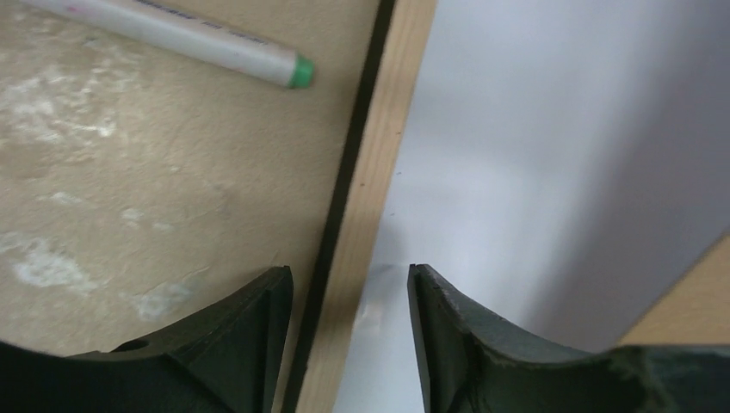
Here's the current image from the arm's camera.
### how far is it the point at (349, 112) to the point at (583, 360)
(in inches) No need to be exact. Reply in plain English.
Going straight from the point at (349, 112) to the point at (583, 360) covers 5 inches.

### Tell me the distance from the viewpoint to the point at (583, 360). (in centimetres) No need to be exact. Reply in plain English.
The z-distance from the camera to the point at (583, 360) is 4 centimetres.

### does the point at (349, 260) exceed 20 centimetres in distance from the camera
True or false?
false

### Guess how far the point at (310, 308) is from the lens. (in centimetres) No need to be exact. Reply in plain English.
Seen from the camera, the point at (310, 308) lies at a depth of 16 centimetres.

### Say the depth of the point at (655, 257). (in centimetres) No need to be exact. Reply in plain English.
Seen from the camera, the point at (655, 257) lies at a depth of 24 centimetres.

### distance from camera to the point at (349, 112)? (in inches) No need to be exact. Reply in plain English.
Relative to the camera, the point at (349, 112) sits at a depth of 6 inches.

